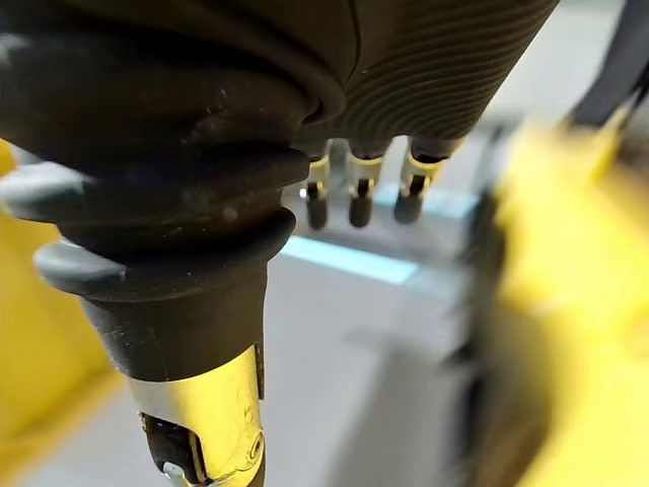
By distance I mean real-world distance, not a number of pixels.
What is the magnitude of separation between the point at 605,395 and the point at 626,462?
0.041m

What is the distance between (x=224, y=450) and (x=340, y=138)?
106mm

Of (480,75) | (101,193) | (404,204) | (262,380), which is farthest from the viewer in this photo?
(404,204)

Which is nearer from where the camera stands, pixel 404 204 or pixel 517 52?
pixel 517 52

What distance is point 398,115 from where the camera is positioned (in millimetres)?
85

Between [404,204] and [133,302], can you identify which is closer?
[133,302]

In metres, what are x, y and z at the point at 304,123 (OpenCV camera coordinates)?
(-0.003, -0.032, 0.075)

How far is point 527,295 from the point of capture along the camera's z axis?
0.265 m

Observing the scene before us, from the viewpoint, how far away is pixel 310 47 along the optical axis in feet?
0.170

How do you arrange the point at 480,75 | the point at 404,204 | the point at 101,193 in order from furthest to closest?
the point at 404,204 > the point at 480,75 > the point at 101,193

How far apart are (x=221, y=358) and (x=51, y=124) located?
0.063 meters

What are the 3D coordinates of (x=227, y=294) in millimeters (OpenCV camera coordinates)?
(-22, 9, 75)

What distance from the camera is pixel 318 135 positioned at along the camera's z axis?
9.6 cm

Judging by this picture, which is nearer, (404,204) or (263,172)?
(263,172)

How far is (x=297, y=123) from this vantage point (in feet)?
0.216

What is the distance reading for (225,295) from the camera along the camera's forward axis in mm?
75

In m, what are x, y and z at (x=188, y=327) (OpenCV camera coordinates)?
(-0.031, 0.017, 0.074)

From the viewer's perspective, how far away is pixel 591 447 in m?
0.182

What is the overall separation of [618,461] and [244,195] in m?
0.255

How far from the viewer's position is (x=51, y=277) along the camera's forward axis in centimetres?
6.3

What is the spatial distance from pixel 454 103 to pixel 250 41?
59mm

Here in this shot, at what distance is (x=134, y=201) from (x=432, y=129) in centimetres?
8.2

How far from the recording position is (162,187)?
2.02 inches
